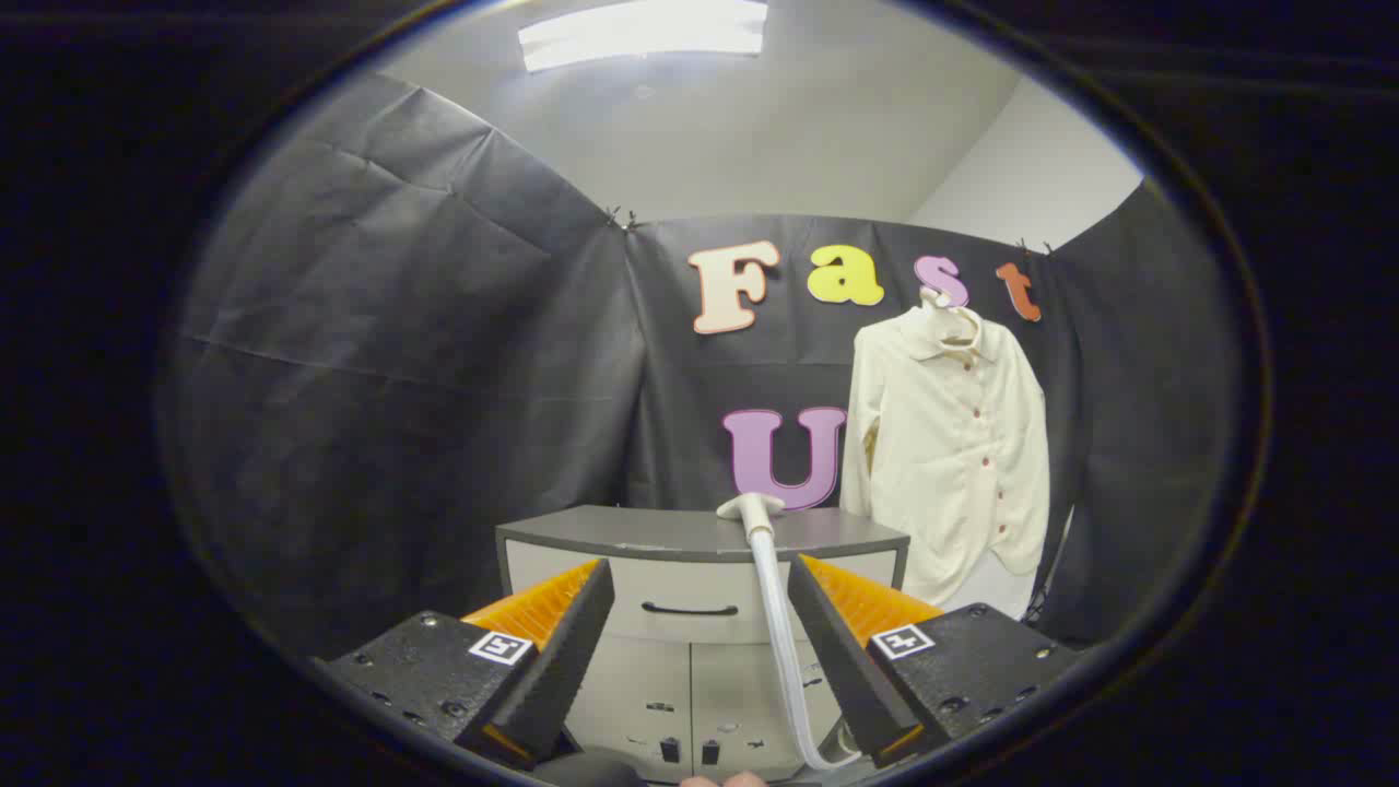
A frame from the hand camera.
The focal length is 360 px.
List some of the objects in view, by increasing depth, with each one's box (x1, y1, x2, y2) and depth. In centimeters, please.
1. white button-up shirt: [840, 306, 1049, 606]; 51.5 cm
2. purple letter U: [722, 407, 846, 510]; 92.6 cm
3. purple letter s: [914, 256, 969, 306]; 96.5 cm
4. yellow letter a: [808, 245, 884, 306]; 98.6 cm

